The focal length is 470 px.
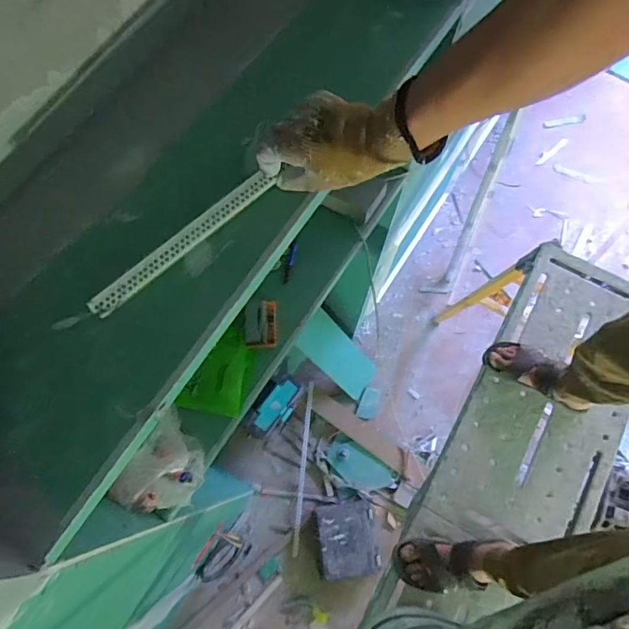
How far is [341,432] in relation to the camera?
2.377 meters

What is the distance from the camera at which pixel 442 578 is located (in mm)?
1066

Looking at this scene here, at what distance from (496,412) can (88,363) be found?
0.985 m

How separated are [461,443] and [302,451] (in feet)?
4.331

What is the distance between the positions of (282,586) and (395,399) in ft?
3.414

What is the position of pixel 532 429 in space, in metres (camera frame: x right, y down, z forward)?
(0.541, 0.286, 1.176)

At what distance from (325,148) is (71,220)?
14.06 inches

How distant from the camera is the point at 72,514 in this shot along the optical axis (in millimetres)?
472

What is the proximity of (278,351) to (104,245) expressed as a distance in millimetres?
476

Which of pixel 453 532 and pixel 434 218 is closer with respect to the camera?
pixel 453 532

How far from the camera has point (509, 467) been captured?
3.785 feet

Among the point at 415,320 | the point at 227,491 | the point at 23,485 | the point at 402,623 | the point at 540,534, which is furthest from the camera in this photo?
the point at 415,320

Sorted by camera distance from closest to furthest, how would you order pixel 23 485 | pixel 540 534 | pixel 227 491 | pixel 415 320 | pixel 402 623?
1. pixel 23 485
2. pixel 402 623
3. pixel 540 534
4. pixel 227 491
5. pixel 415 320

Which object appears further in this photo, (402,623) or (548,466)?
(548,466)

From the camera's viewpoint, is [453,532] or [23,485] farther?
[453,532]

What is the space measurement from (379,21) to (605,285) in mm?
1029

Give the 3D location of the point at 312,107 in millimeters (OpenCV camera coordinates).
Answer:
(-2, -213, 488)

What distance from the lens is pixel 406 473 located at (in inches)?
90.54

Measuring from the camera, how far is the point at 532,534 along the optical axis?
1.099 m

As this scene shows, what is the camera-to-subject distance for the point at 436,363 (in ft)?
8.197

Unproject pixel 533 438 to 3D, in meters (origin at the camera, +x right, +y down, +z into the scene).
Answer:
(0.539, 0.306, 1.166)

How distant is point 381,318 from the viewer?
2.564 m

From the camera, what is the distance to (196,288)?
0.561 m
